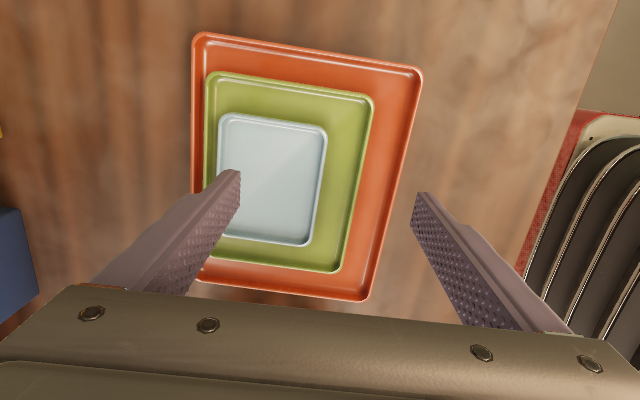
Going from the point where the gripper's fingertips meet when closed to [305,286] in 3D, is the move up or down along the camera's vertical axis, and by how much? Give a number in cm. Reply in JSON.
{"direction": "down", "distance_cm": 8.0}

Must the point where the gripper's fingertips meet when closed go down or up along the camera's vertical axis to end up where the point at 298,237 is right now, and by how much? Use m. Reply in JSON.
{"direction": "down", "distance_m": 0.032}

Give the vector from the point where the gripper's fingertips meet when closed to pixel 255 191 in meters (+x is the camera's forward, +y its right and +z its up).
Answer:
(0.055, -0.056, 0.006)

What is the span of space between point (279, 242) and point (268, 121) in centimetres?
9.8

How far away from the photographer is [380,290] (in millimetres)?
309

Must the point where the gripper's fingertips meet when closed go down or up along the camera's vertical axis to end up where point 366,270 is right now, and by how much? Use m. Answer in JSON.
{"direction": "down", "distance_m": 0.064}

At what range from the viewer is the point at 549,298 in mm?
781

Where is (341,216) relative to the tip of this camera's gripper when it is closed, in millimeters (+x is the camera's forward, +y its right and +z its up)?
(66, 13, -15)

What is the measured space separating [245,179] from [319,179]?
0.059 m

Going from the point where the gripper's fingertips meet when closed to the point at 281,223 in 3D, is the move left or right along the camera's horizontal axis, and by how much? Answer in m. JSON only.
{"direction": "left", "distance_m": 0.037}

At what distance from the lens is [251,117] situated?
23.5cm

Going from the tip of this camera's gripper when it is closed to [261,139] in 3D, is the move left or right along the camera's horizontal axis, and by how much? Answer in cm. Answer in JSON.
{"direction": "left", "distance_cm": 4.9}

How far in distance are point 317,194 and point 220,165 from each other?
0.251 ft

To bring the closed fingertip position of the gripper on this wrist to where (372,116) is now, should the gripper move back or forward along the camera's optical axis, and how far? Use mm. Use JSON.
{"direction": "forward", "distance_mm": 27}

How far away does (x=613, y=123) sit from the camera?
75.6 centimetres

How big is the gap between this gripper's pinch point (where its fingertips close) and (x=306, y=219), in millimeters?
67

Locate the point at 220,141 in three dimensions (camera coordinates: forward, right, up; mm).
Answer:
(242, -73, 43)

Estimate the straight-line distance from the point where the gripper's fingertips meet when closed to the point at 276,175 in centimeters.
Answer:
6.5

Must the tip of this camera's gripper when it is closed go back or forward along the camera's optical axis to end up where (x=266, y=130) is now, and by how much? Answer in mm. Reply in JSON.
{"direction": "forward", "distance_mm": 37}

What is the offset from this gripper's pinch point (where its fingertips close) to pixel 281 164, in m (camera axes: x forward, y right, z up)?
(0.046, -0.034, 0.026)
